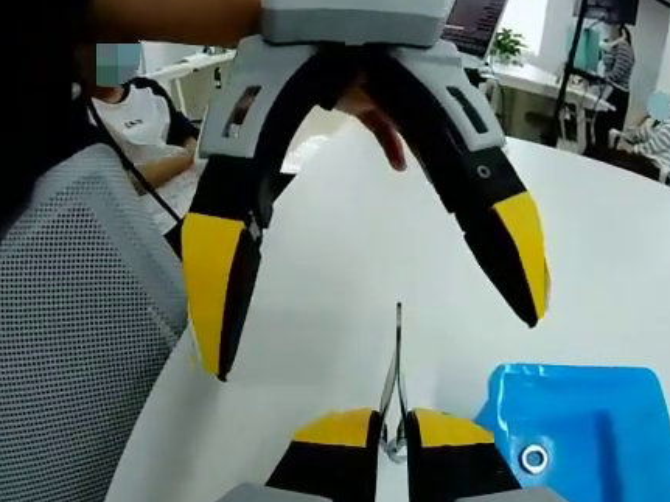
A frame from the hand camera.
the point at 254,230 observed depth = 106 mm
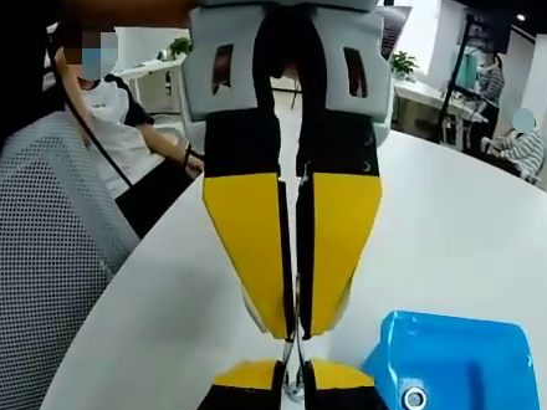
the point at 420,329 observed depth = 127 mm
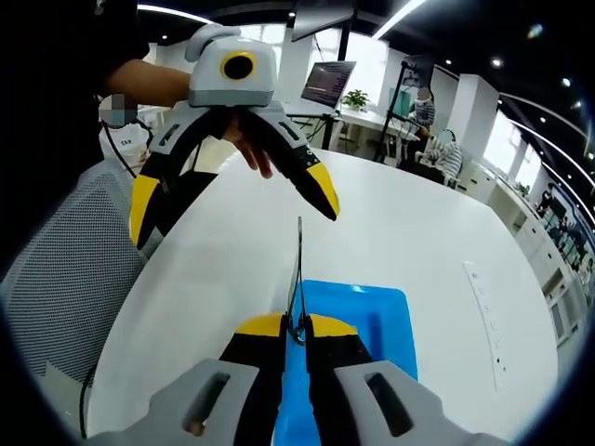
the point at 213,190 observed depth = 374 mm
